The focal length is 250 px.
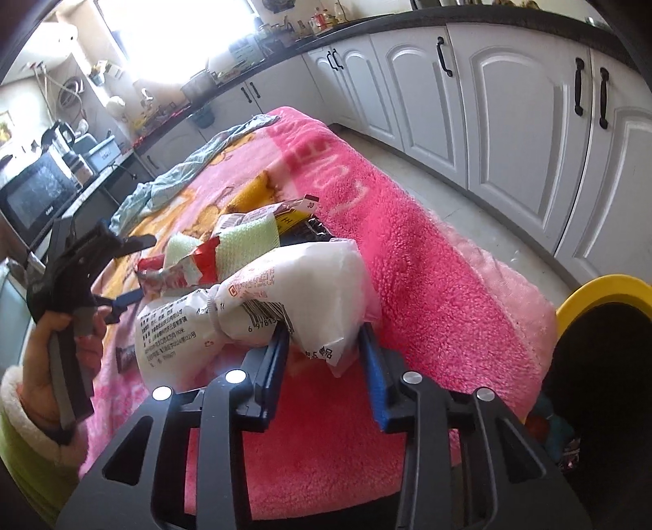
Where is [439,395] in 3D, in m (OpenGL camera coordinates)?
(0.037, -0.041, -0.066)

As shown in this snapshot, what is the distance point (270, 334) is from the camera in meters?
0.118

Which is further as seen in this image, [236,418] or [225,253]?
[225,253]

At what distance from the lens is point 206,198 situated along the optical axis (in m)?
0.364

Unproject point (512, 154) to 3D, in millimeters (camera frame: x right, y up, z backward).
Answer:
(507, 304, -477)

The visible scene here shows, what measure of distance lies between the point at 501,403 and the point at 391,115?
1.158 meters

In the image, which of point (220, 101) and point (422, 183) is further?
point (220, 101)

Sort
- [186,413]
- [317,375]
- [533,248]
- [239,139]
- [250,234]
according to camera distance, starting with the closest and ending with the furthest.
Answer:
[186,413] → [317,375] → [250,234] → [239,139] → [533,248]

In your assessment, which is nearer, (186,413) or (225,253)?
(186,413)

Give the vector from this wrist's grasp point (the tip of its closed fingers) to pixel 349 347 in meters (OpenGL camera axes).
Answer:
(0.010, 0.001, 0.023)

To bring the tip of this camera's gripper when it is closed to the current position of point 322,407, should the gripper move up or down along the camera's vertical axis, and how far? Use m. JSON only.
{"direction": "down", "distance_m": 0.039}

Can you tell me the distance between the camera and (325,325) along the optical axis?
0.343 ft

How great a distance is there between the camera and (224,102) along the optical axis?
1.246 metres

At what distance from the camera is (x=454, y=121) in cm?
61.3

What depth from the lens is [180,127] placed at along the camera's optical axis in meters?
1.226

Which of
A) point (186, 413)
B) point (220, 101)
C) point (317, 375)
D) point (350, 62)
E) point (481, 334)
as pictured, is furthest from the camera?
point (220, 101)

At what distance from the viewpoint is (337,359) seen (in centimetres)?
10.2

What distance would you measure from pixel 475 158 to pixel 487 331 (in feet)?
2.497

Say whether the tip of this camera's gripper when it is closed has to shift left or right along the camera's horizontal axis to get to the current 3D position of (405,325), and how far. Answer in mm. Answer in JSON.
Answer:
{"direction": "right", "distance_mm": 44}

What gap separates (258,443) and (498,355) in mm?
144

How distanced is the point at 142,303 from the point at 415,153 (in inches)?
43.38

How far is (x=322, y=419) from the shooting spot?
116 mm

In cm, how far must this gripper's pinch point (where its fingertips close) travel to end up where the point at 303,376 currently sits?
3.1

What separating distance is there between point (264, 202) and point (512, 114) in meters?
0.617

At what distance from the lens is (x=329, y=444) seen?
106mm

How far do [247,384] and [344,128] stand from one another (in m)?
1.902

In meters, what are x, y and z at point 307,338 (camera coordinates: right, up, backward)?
(-0.007, -0.031, -0.105)
